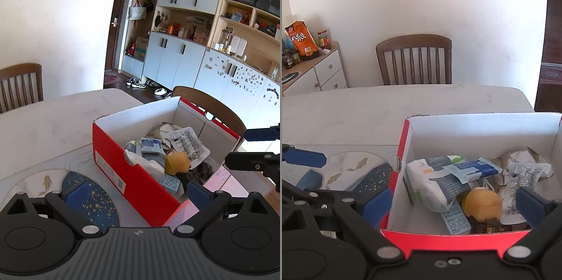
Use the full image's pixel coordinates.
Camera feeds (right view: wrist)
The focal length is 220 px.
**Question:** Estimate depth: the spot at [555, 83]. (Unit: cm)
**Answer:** Approx. 214.3 centimeters.

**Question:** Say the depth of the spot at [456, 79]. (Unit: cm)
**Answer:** Approx. 133.0 centimeters.

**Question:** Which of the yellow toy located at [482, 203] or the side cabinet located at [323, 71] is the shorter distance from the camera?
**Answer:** The yellow toy.

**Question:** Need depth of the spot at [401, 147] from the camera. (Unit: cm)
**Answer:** Approx. 32.1 centimeters.

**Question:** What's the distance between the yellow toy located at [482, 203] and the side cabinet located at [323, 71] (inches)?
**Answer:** Approx. 47.4 inches.

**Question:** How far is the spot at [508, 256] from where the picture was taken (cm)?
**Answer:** Approx. 5.3 centimeters.

